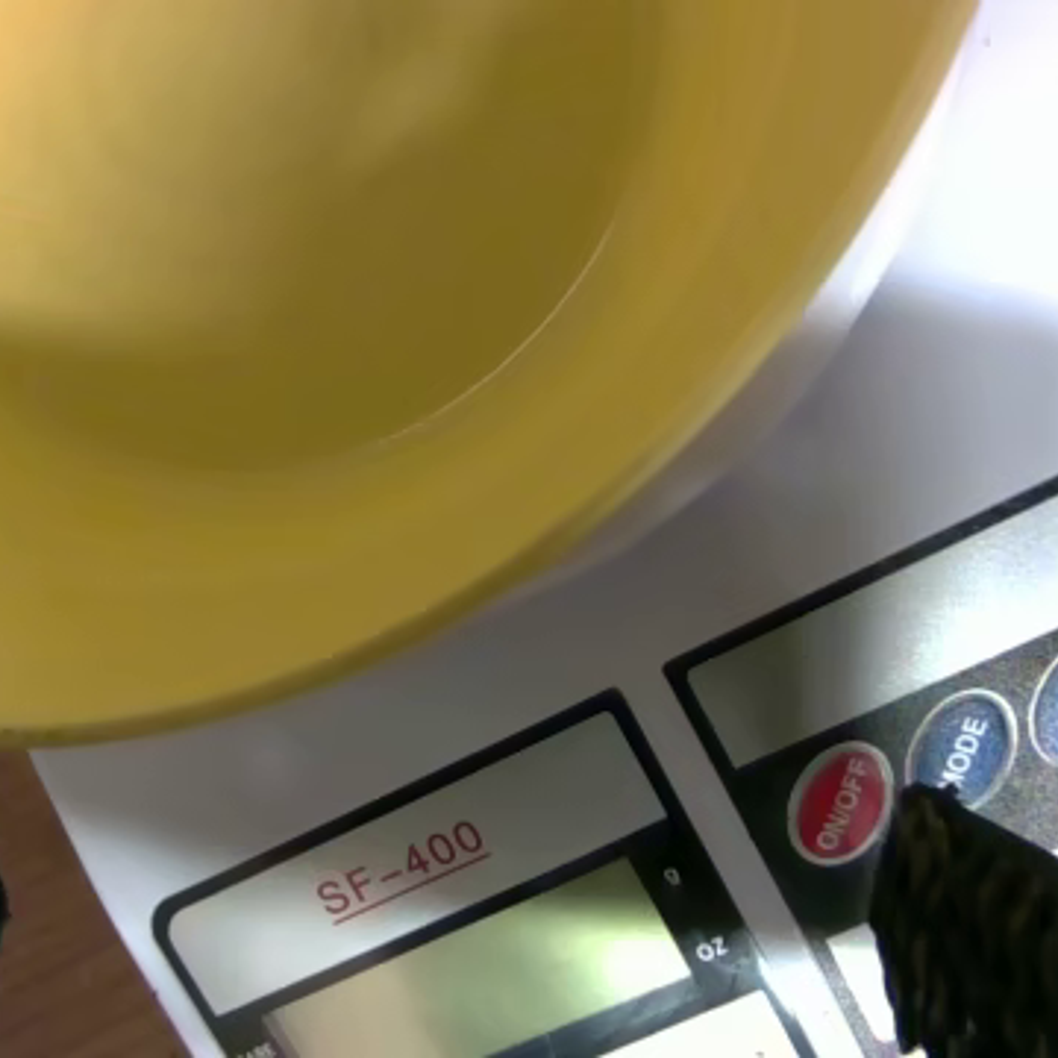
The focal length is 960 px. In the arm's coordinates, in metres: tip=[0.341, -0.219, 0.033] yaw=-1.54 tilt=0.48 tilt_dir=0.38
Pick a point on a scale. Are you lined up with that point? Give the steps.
Scale: at (515, 850)
Spot straight below the gripper: (456, 806)
Error right in the picture: about 0.008 m
Error up in the picture: about -0.005 m
Picture right, in the arm's axes = (cos(yaw), sin(yaw)) = (cos(-1.54), sin(-1.54)) = (0.031, -1.000)
Picture up, in the arm's axes = (-sin(yaw), cos(yaw)) = (1.000, 0.031)
Move = error right * picture right + error up * picture up = 0.008 * (0.031, -1.000) + (-0.005) * (1.000, 0.031) = (-0.005, -0.008) m
Target = tip + move = (0.341, -0.219) + (-0.005, -0.008) = (0.336, -0.227) m
Length of the move = sqrt((-0.005)^2 + (-0.008)^2) = 0.009 m
Lined up (within 0.02 m)? 0.009 < 0.02, so yes
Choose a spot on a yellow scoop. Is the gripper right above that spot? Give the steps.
Yellow scoop: at (95, 339)
Spot straight below the gripper: (456, 806)
Error right in the picture: about -0.035 m
Error up in the picture: about 0.053 m
Picture right, in the arm's axes = (cos(yaw), sin(yaw)) = (cos(-1.54), sin(-1.54)) = (0.031, -1.000)
Picture up, in the arm's axes = (-sin(yaw), cos(yaw)) = (1.000, 0.031)
Move = error right * picture right + error up * picture up = -0.035 * (0.031, -1.000) + 0.053 * (1.000, 0.031) = (0.052, 0.037) m
Target = tip + move = (0.341, -0.219) + (0.052, 0.037) = (0.393, -0.182) m
Length of the move = sqrt(0.052^2 + 0.037^2) = 0.064 m
Lined up (within 0.02 m)? 0.064 >= 0.02, so no
